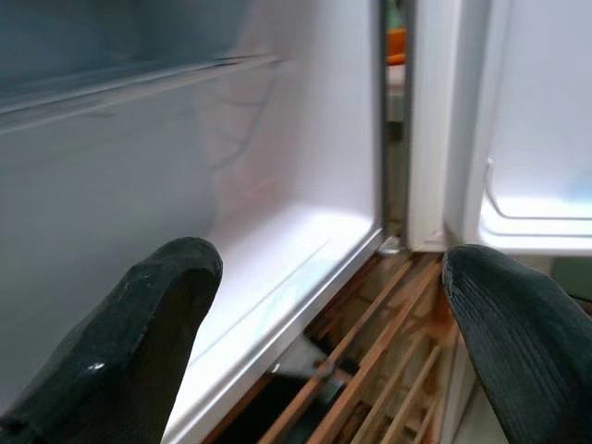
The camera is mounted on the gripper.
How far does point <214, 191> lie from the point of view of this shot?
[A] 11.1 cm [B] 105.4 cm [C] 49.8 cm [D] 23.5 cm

[C] 49.8 cm

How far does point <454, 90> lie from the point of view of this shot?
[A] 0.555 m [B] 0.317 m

[B] 0.317 m

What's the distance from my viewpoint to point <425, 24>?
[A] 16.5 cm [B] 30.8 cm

[B] 30.8 cm

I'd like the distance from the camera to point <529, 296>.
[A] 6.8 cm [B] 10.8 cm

[A] 6.8 cm

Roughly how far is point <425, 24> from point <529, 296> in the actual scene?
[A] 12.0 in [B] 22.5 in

[A] 12.0 in

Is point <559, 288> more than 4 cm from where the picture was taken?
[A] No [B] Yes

[B] Yes

